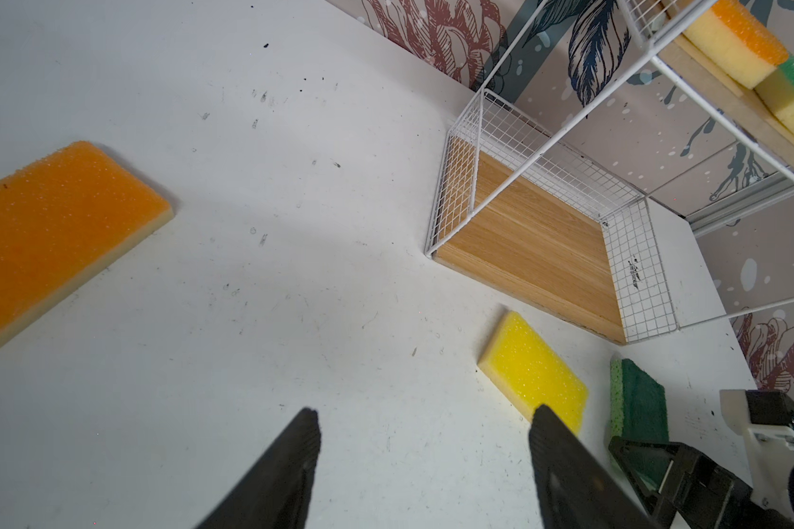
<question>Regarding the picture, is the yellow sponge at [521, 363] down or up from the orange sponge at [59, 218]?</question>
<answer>down</answer>
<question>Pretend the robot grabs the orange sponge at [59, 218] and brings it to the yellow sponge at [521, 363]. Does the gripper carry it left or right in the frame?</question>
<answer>right</answer>
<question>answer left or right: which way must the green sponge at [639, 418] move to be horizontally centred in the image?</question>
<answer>left</answer>
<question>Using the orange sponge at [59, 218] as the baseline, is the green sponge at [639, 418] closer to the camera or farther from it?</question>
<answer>farther</answer>
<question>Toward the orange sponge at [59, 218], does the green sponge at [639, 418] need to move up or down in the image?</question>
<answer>up</answer>
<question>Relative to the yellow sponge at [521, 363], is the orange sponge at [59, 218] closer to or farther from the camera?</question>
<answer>closer</answer>
